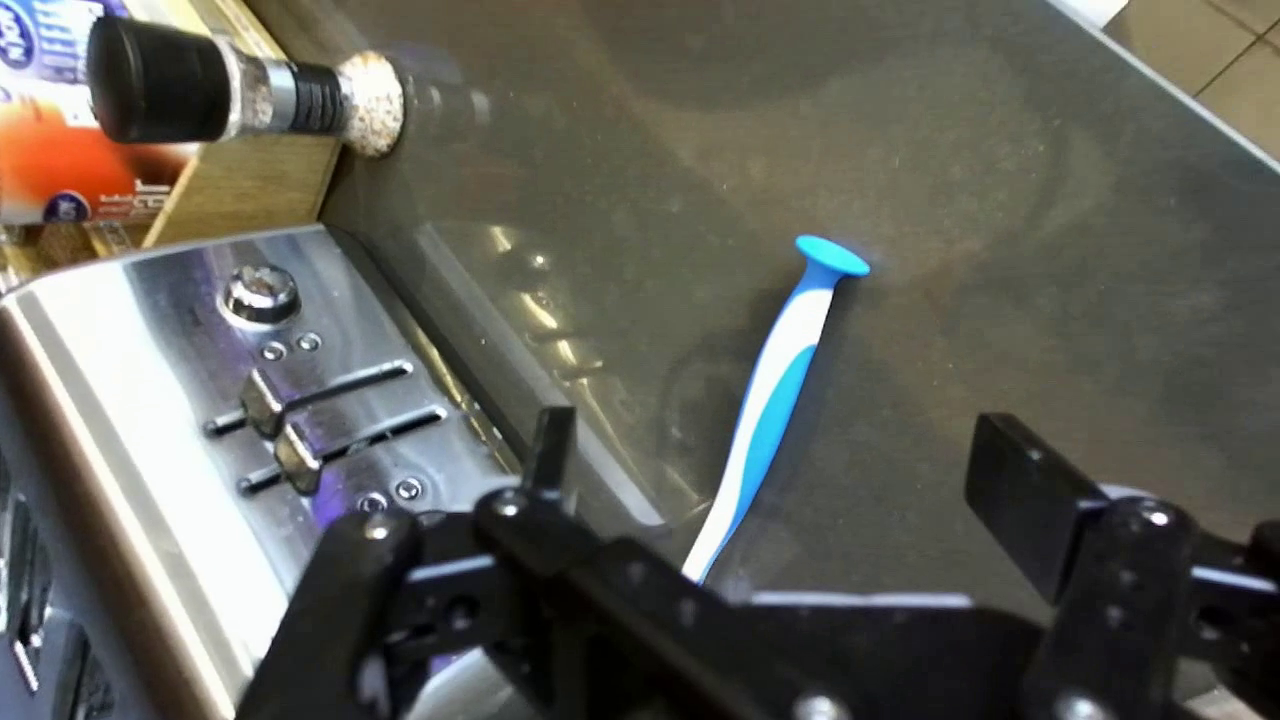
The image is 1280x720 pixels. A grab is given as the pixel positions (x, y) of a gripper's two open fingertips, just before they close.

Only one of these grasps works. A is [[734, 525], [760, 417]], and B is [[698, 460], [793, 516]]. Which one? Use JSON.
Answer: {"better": "B", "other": "too_narrow"}

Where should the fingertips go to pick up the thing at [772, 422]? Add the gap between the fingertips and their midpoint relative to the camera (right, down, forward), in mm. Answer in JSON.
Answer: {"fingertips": [[721, 414], [796, 464]], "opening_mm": 42, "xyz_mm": [53, 36, 333]}

